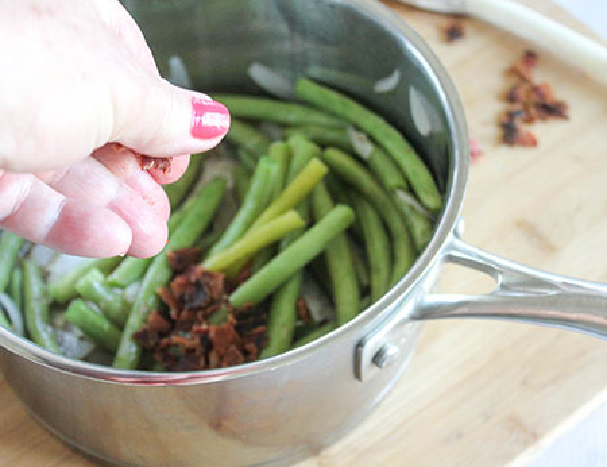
1. What's the sliced onion located at (271, 81)'s width, in inches?
0.3 in
2. Depth estimate for the sliced onion located at (271, 81), please. I need it in inches.
17.6 in
